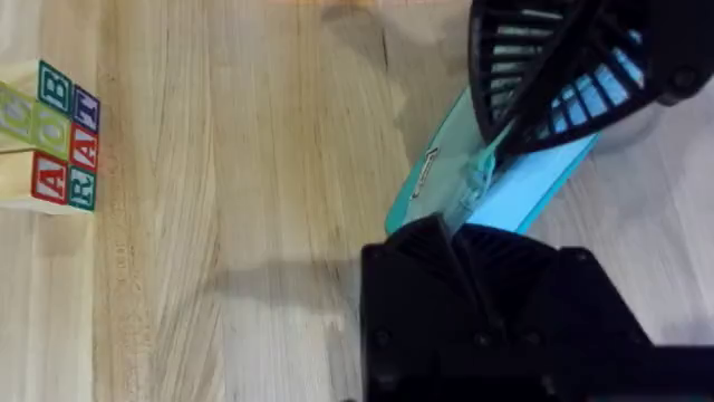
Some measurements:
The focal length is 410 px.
(1) Quick one: depth of point (196, 280)?
A) 0.131 m B) 0.286 m
Solution: B
(2) Distance from point (454, 37) to point (403, 70)?
A) 0.049 m B) 0.129 m C) 0.079 m
Solution: A
(3) Say the depth of point (454, 37).
A) 0.166 m B) 0.087 m C) 0.317 m
Solution: C
(4) Measure how far point (196, 280) and point (459, 352) are from each other.
A) 0.220 m B) 0.115 m C) 0.421 m D) 0.804 m
Solution: A
(5) Which lies at the greater depth: point (403, 70) or point (459, 352)?
A) point (459, 352) B) point (403, 70)
Solution: B
(6) At what distance from the camera does point (276, 80) appear?
A) 0.317 m B) 0.460 m
Solution: A
(7) How far back from the lens is point (145, 46)?
A) 0.562 m B) 0.330 m
Solution: B
(8) Depth to point (421, 115), please.
A) 0.304 m B) 1.081 m C) 0.573 m D) 0.161 m
Solution: A
